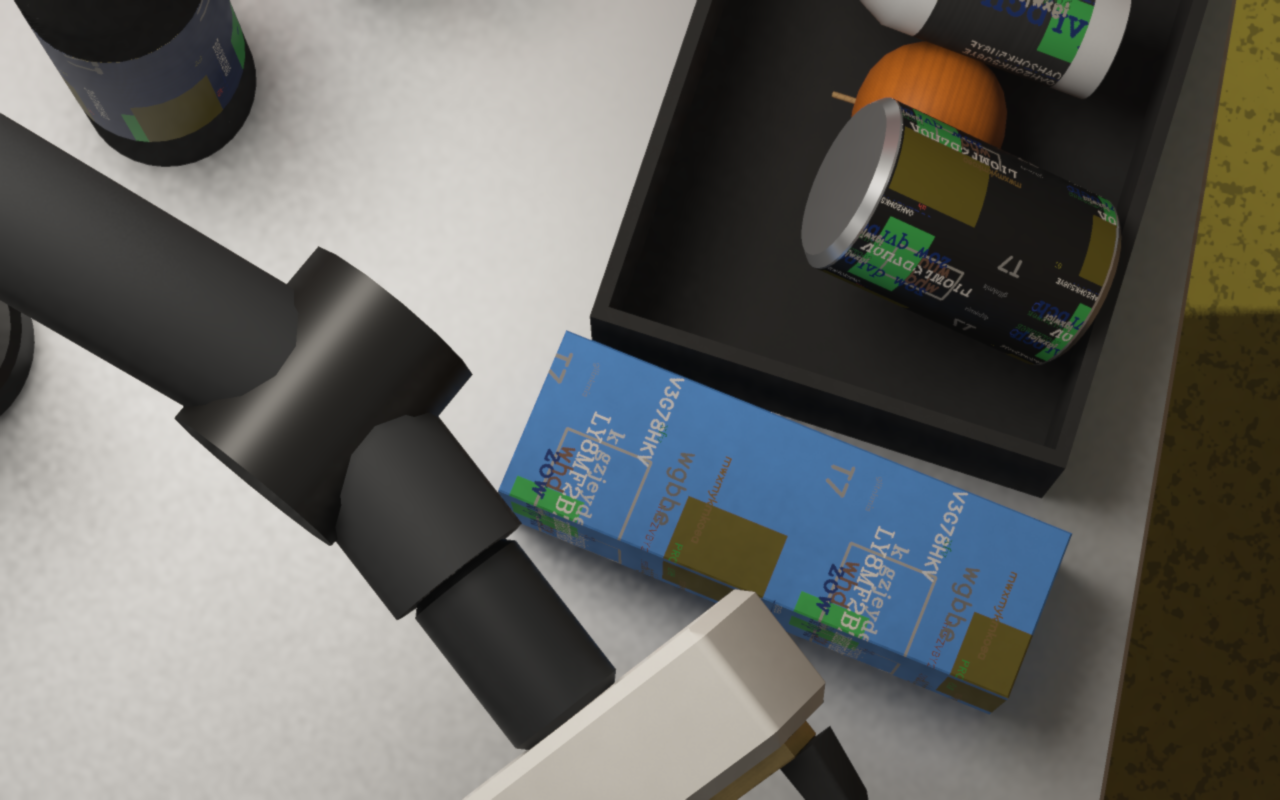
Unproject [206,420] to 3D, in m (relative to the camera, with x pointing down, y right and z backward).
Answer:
(0.006, -0.133, -0.937)

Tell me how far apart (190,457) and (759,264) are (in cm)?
25.6

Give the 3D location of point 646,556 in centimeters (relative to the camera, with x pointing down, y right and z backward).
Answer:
(6.3, 0.3, -123.4)

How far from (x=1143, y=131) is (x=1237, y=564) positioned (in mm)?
986

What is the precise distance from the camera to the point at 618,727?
0.924 meters

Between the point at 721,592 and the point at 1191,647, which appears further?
the point at 1191,647

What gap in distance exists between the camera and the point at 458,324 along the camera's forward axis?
1309 millimetres

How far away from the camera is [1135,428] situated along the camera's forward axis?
1300 mm

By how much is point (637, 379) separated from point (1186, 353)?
3.635 ft

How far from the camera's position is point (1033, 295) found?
1.209 m

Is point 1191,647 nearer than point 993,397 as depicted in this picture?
No

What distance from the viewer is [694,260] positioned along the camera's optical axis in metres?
1.311

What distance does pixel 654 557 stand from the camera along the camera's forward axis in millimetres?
1228

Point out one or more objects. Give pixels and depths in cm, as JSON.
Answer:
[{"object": "box", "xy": [783, 522], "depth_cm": 122.2}]

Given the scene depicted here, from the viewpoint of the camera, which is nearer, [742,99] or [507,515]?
[507,515]

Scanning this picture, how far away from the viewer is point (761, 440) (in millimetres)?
1228

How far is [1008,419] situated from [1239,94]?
1.074 metres

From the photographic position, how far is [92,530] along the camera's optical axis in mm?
1292
